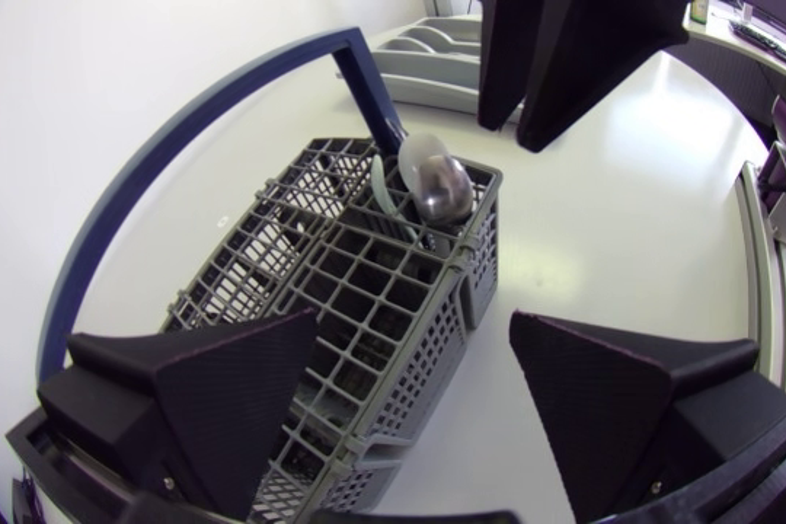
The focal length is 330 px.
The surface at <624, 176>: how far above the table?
0.0in.

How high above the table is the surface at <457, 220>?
4.7in.

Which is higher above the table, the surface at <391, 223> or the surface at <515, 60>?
The surface at <515, 60>.

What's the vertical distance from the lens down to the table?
9.6in.

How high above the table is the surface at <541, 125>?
6.9in.

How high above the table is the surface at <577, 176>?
0.0in.

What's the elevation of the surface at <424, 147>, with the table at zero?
5.7in.

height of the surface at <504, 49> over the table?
7.1in.

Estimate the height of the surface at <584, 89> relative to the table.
7.5in.

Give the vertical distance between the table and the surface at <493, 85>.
6.5in.

